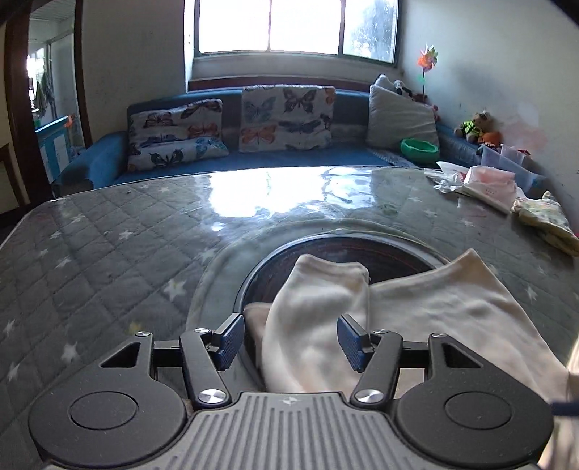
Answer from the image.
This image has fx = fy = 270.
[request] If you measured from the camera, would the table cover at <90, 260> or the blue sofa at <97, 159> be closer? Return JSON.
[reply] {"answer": "table cover"}
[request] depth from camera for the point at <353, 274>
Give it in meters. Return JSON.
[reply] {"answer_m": 0.27}
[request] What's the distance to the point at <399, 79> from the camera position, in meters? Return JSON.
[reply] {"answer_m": 2.26}
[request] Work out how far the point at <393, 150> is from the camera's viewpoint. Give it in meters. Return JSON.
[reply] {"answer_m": 1.73}
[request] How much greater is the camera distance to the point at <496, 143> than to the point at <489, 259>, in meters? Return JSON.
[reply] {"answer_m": 1.06}
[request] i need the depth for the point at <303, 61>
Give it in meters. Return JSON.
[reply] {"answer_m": 2.02}
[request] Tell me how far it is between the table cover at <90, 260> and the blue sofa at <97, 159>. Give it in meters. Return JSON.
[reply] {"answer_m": 1.16}
